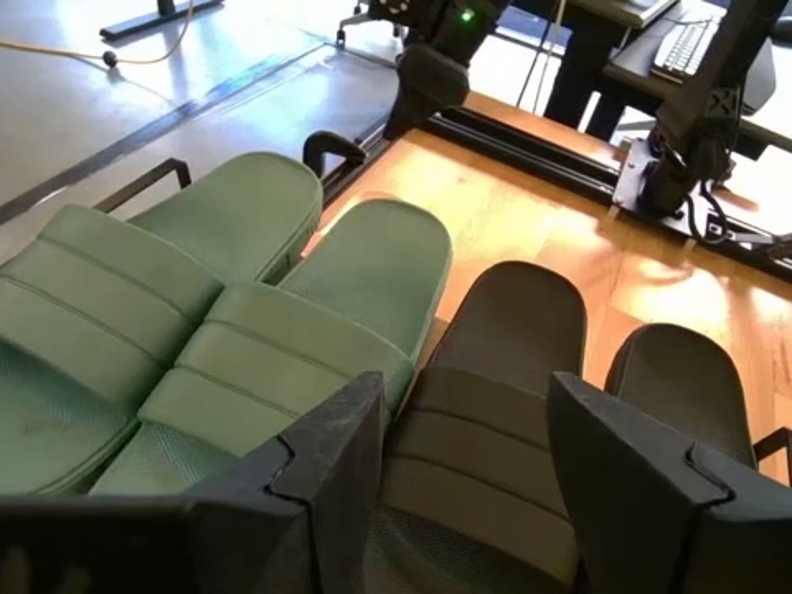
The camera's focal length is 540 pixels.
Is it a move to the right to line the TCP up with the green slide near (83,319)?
no
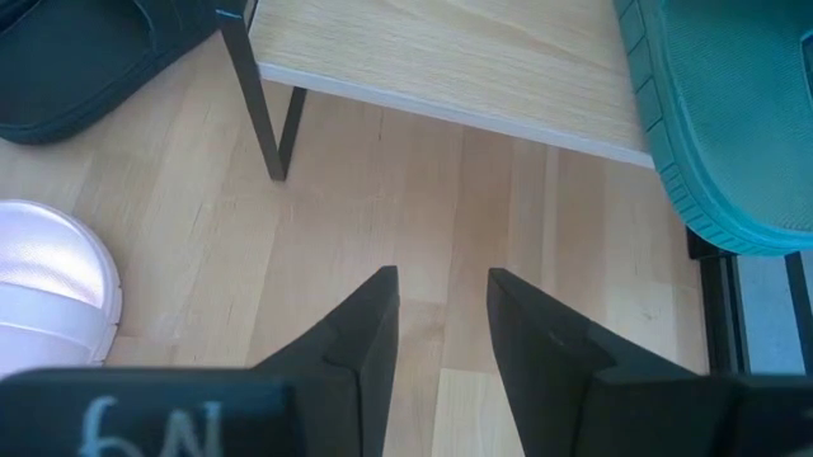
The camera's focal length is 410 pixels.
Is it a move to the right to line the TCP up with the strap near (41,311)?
no
